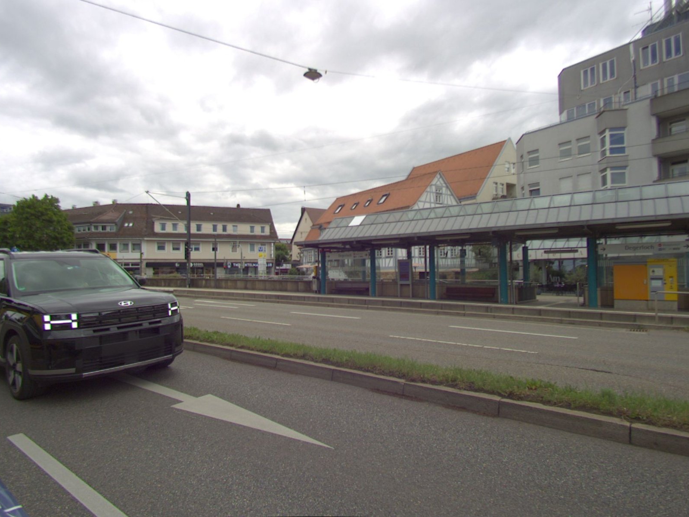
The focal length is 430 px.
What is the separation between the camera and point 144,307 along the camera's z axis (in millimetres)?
5209

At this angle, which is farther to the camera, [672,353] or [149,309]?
[672,353]

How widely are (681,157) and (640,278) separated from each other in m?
19.9

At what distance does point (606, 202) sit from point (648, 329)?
9062mm

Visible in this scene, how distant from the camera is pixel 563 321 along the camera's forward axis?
1362 centimetres

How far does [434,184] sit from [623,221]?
29221 mm

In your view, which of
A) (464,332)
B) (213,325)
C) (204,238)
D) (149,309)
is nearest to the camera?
(149,309)

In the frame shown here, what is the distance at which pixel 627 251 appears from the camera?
58.9 feet

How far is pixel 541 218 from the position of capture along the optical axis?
20.4 meters

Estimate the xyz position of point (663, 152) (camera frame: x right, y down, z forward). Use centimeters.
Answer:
(2194, -713, 3106)

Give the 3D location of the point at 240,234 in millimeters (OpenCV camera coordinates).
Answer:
(-16745, -3789, 67905)

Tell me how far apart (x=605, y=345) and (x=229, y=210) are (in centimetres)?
6846

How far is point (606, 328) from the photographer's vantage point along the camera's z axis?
1291cm

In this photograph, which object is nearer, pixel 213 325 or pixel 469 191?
pixel 213 325

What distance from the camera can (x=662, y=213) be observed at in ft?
58.4

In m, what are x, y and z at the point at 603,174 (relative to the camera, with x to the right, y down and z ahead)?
(19.70, -6.25, 34.10)

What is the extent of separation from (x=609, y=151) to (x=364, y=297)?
2260 cm

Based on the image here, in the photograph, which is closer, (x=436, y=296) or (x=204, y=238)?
(x=436, y=296)

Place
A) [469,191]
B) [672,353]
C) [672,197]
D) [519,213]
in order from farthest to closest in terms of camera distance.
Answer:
[469,191] > [519,213] > [672,197] > [672,353]

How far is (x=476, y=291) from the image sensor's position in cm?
2170

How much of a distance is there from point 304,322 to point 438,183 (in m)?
35.7

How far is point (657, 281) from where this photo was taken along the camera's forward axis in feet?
57.5

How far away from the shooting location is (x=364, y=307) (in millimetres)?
17668
